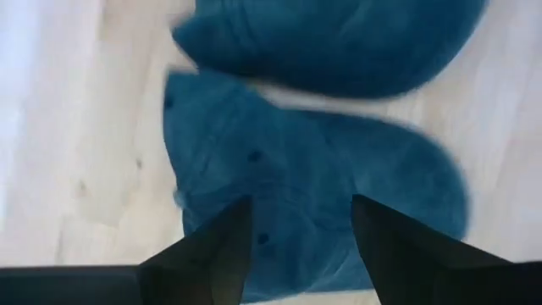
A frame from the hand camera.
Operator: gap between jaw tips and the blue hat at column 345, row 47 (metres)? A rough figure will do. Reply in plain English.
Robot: The Euclidean distance from the gripper fingertips to the blue hat at column 345, row 47 is 0.12 m.
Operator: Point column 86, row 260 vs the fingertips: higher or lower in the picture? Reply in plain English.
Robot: Point column 86, row 260 is lower in the picture.
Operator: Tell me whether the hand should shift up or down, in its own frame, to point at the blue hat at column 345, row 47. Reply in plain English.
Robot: For pointing at the blue hat at column 345, row 47, the required vertical shift in the tool frame is up.
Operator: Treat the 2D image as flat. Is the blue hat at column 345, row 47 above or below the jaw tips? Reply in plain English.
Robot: In the 2D image, the blue hat at column 345, row 47 is above the jaw tips.
